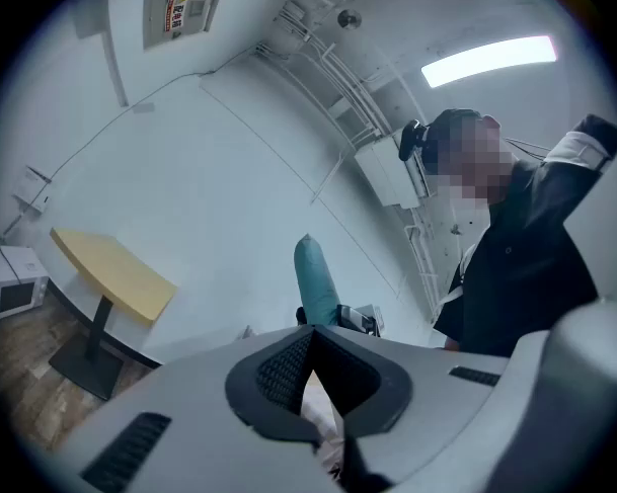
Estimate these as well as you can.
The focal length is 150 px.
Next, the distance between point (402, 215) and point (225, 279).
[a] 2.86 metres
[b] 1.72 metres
[a] 2.86 metres

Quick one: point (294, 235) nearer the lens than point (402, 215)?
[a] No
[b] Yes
[b] Yes

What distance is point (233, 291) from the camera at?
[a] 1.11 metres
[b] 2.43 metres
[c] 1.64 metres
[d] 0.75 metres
[a] 1.11 metres

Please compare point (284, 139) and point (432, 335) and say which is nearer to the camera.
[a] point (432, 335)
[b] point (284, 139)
[b] point (284, 139)

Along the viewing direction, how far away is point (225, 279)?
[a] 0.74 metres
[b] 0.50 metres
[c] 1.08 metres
[c] 1.08 metres

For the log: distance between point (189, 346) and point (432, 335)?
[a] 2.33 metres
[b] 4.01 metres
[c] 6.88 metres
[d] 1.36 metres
[c] 6.88 metres

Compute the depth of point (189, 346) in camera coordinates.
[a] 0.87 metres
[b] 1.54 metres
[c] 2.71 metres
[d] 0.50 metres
[a] 0.87 metres

